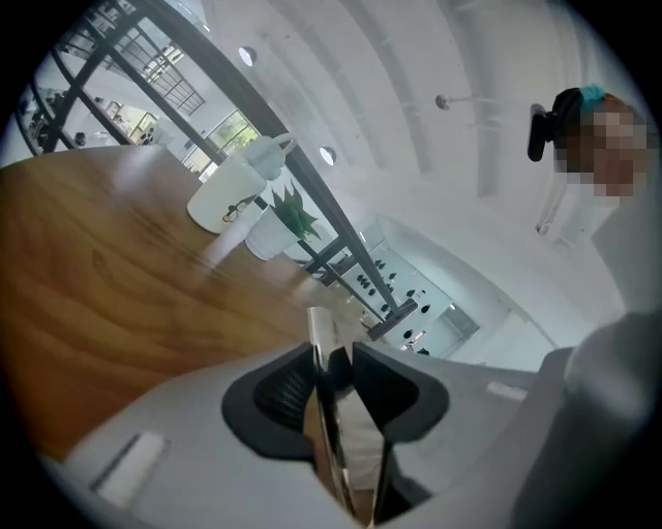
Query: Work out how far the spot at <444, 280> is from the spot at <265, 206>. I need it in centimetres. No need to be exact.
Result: 395 cm
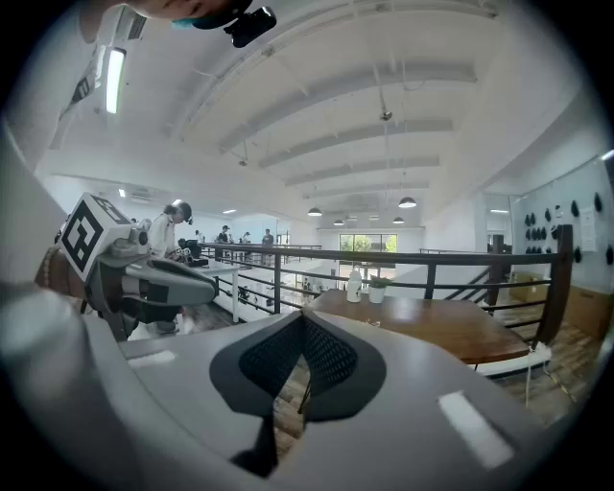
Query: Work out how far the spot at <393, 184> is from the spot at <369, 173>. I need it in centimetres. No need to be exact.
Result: 110 cm
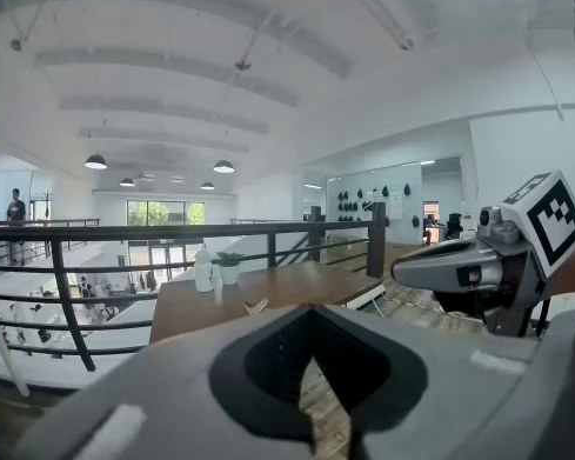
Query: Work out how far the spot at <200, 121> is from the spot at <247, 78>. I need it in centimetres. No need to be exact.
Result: 182 cm
